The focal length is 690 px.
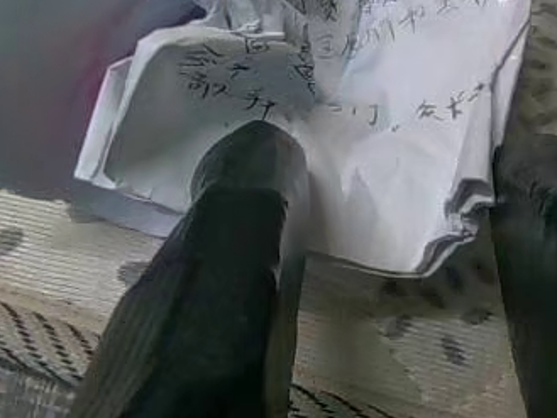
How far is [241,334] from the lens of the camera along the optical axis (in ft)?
0.21

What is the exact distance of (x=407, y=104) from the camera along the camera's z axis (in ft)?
0.39

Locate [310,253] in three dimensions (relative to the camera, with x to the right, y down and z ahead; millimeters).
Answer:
(6, 7, 121)

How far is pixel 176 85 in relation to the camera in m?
0.11

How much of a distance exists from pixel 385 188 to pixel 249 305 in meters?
0.05

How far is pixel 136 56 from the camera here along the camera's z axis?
10.2 cm

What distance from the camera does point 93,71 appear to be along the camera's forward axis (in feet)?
0.37

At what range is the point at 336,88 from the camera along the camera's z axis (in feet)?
0.43

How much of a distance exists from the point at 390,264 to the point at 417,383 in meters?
0.02

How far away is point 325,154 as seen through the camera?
0.12m

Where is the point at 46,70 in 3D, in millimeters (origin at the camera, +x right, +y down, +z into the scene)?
(-36, -22, 108)

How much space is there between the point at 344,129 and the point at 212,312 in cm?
6.5

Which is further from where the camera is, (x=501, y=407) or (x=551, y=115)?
(x=551, y=115)

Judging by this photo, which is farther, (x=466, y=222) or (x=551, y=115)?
(x=551, y=115)

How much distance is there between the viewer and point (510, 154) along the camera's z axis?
99 millimetres

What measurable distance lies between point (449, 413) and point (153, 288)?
2.33 inches

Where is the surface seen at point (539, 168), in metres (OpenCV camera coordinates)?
(0.034, -0.005, 0.088)

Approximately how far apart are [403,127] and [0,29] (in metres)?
0.06

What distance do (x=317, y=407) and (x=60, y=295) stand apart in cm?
4.7

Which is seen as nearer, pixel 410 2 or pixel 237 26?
pixel 237 26

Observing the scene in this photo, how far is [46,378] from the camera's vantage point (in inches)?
4.71
